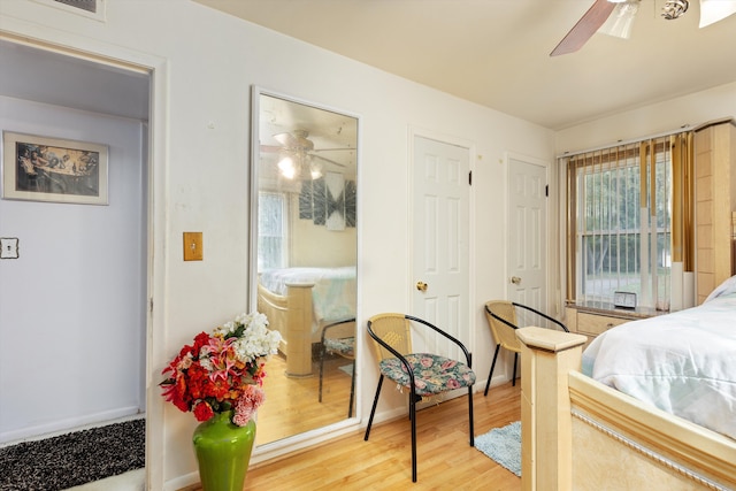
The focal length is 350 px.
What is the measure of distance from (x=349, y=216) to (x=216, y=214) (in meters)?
0.84

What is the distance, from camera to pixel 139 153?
2.85 metres

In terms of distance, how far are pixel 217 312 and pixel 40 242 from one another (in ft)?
5.25

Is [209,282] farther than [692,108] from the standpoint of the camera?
No

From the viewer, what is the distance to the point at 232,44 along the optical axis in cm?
199

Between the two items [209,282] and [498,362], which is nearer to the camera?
[209,282]

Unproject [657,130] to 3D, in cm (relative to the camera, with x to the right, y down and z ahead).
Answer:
(251, -100, 304)

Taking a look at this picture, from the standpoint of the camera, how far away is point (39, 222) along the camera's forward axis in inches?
96.8

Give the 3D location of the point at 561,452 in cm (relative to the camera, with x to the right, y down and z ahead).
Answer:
(59, 63, 106)

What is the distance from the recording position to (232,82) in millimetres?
1993

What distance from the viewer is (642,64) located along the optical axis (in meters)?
2.42

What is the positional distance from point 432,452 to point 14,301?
2.96 meters

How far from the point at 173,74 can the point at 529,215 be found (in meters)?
3.16

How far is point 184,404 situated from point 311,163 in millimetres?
1482

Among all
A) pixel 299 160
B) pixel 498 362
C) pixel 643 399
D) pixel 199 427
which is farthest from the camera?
pixel 498 362

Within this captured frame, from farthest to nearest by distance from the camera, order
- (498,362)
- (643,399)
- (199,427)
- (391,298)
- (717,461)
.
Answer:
(498,362)
(391,298)
(199,427)
(643,399)
(717,461)

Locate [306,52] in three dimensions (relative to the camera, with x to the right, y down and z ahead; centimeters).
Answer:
(-39, -123, 223)

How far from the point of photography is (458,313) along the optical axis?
2967 millimetres

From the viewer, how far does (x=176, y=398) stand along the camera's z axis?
157cm

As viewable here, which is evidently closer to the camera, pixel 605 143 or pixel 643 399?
pixel 643 399

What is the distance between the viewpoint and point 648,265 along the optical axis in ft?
9.98

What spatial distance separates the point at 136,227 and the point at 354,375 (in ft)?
6.83

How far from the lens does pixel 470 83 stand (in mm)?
2729
